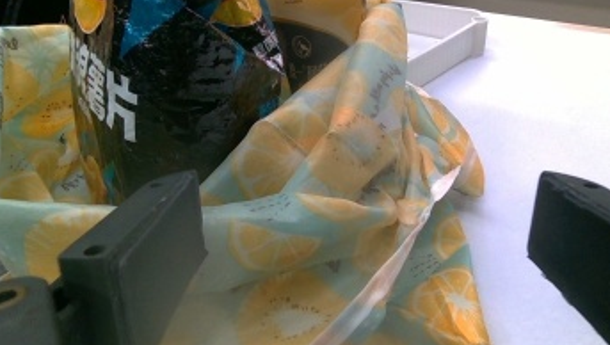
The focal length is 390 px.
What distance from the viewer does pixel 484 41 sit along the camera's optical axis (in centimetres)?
38.1

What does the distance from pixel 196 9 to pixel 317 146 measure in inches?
2.38

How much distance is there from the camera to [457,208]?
0.230 meters

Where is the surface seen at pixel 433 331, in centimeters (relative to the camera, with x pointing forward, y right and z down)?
(14.8, 5.0, 6.2)

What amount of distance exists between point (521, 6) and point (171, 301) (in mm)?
1615

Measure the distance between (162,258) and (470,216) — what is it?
0.196 meters

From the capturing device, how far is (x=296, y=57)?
218 millimetres

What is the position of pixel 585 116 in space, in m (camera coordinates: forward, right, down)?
(0.279, 0.215, -0.043)

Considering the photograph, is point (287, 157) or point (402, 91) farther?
point (402, 91)

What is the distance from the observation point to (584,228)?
72 mm

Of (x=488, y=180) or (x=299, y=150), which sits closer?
(x=299, y=150)

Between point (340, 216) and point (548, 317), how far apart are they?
0.376ft

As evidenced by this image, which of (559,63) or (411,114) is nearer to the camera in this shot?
(411,114)

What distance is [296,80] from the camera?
0.746 ft

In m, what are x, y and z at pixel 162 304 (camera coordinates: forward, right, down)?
(0.074, -0.026, 0.025)

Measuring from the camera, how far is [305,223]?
13.3cm

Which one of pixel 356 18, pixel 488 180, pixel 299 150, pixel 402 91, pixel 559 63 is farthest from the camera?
pixel 559 63

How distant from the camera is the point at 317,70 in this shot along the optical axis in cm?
21.8

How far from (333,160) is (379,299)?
5.1 cm

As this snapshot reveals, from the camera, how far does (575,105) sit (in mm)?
292

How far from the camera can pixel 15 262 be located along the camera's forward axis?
10.3 centimetres

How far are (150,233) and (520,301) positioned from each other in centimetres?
17.6

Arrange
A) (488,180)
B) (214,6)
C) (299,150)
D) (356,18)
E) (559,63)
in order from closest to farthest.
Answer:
(214,6), (299,150), (356,18), (488,180), (559,63)
